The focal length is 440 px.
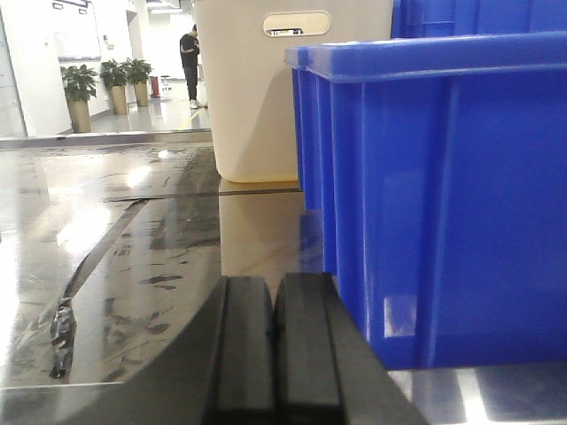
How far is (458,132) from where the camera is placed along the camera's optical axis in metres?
0.186

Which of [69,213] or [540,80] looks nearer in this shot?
[540,80]

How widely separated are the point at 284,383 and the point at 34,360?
24.5 centimetres

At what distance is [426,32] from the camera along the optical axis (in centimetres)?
53.7

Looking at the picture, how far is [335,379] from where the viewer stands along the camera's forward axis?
0.072 m

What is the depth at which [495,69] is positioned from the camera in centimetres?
16.8

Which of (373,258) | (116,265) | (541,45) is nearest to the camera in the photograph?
(541,45)

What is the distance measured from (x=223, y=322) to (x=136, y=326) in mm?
224

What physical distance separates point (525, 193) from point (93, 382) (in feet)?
0.783

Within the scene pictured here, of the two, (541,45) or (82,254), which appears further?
(82,254)

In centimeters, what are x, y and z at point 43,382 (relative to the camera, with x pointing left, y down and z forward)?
(12.6, 10.3, 24.2)

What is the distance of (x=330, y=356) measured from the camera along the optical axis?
0.077 meters

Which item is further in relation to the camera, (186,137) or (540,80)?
(186,137)

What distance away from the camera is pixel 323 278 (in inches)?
4.05

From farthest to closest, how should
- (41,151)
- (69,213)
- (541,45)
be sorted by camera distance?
(41,151) > (69,213) > (541,45)

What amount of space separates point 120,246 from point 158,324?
0.477 feet

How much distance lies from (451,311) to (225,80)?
39.2 centimetres

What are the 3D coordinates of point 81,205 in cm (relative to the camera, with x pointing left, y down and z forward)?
(23.4, 1.4, 53.4)

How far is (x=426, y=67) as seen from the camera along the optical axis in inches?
6.51

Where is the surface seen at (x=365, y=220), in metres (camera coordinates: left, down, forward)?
(-0.042, 0.012, 0.202)

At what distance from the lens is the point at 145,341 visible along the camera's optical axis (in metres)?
0.271

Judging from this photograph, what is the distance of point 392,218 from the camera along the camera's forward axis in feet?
0.660

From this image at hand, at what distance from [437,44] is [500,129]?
0.052 metres
